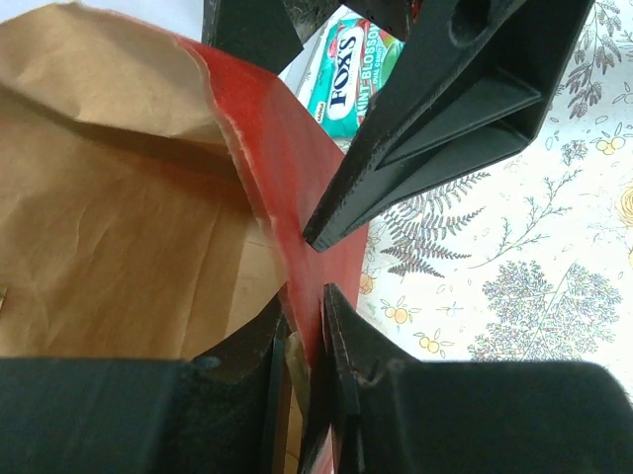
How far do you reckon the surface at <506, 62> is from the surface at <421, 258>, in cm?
Roughly 24.3 cm in a straight line.

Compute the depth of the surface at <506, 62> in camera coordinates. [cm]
10.3 cm or so.

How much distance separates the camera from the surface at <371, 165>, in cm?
Looks like 10.0 cm.

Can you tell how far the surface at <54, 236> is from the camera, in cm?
Estimated at 21.0 cm.

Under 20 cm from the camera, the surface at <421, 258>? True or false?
false

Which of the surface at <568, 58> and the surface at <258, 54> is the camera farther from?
Probably the surface at <258, 54>.

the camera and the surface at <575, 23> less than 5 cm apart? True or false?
false

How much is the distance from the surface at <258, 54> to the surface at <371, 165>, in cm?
I get 7.9 cm.

